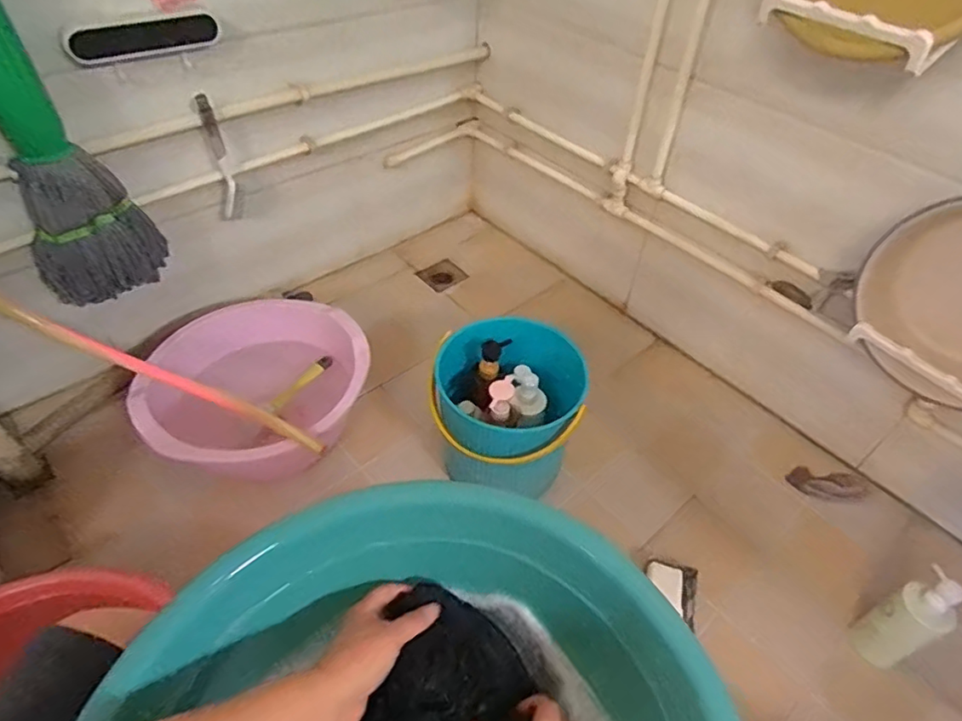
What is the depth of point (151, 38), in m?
0.914
